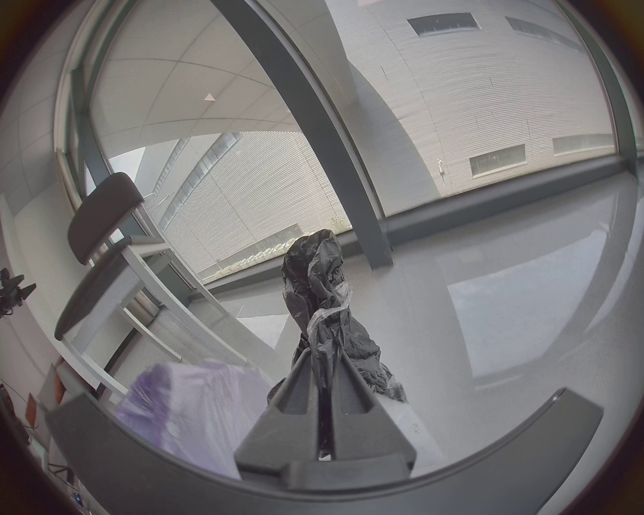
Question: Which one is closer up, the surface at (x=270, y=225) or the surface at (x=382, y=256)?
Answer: The surface at (x=382, y=256)

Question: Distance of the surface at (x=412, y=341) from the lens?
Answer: About 0.270 m

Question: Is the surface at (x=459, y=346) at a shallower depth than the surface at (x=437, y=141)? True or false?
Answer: True

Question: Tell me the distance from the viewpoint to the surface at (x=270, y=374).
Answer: About 0.359 m

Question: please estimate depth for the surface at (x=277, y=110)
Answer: About 0.406 m

